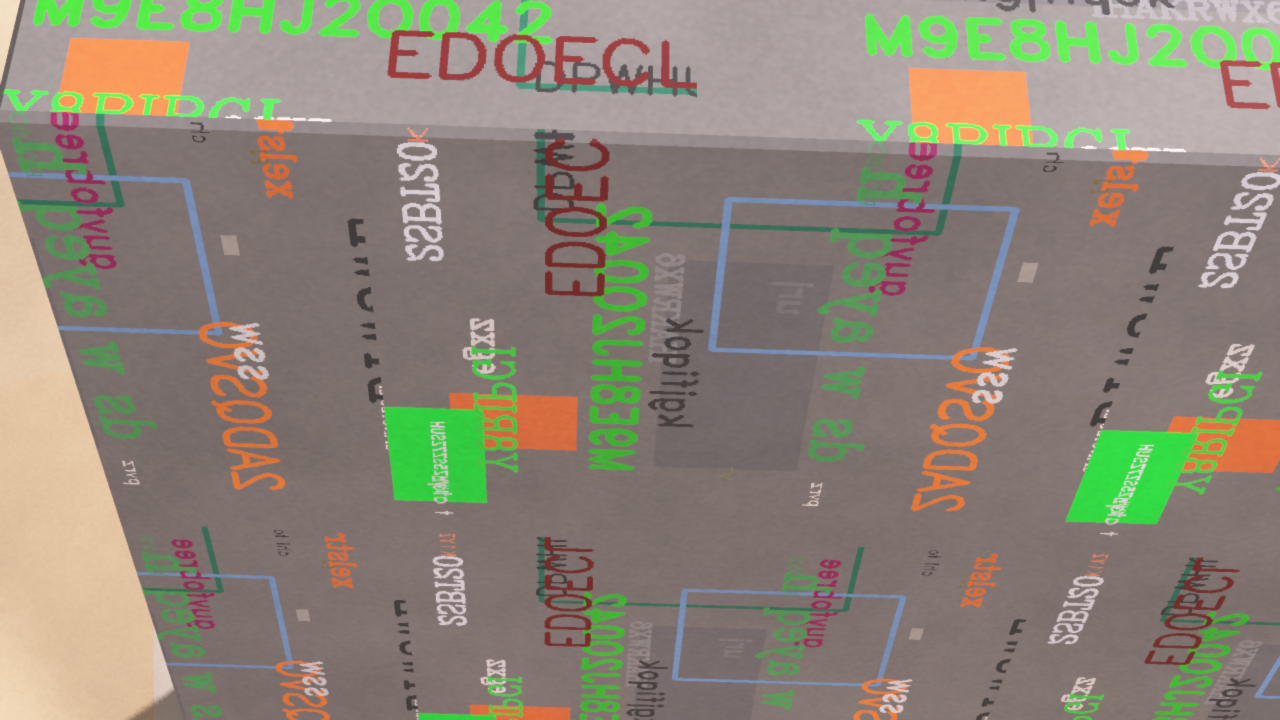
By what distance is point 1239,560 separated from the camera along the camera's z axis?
0.861ft

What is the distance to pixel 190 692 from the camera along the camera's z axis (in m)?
0.297

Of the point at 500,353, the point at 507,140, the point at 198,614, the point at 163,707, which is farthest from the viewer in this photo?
the point at 163,707

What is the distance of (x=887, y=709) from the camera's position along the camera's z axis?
298 mm

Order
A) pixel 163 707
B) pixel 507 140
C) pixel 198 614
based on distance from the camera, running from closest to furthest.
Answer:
pixel 507 140 < pixel 198 614 < pixel 163 707

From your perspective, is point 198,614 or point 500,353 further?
point 198,614

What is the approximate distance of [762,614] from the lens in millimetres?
276

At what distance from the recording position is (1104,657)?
284 millimetres

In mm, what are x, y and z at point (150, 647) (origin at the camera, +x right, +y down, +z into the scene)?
(-91, 54, 409)

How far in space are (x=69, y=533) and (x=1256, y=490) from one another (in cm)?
25.0

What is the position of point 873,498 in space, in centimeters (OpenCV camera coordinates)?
(2.7, 1.6, 25.2)

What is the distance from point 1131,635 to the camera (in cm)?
27.9

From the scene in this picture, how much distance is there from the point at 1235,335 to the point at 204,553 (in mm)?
123

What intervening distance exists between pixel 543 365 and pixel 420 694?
83mm

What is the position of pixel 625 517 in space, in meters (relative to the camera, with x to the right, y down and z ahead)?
(-0.002, 0.018, 0.256)

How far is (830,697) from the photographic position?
11.63 inches

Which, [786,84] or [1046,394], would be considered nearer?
[786,84]

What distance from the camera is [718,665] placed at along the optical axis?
28.8 centimetres

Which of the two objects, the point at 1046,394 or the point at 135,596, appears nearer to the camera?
the point at 1046,394

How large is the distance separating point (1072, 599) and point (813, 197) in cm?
8.8

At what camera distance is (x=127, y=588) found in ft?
1.363

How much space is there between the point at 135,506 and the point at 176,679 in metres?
0.046

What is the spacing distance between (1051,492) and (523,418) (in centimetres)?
6.1
